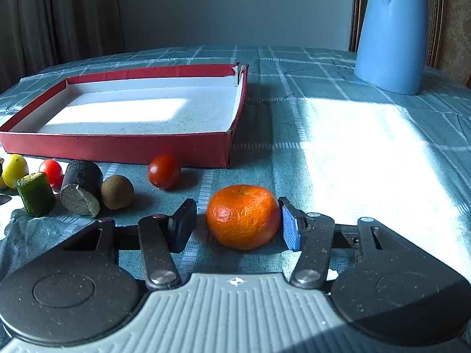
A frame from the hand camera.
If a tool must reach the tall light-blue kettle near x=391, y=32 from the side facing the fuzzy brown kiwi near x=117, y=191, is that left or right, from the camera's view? left
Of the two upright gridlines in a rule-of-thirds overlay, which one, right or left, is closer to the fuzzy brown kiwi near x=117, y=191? left
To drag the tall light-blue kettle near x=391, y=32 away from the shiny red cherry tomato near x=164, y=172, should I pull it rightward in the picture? yes
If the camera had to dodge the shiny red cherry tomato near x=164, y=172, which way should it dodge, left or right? right
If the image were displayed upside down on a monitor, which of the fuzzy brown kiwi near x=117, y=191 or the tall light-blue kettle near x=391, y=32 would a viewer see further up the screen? the fuzzy brown kiwi
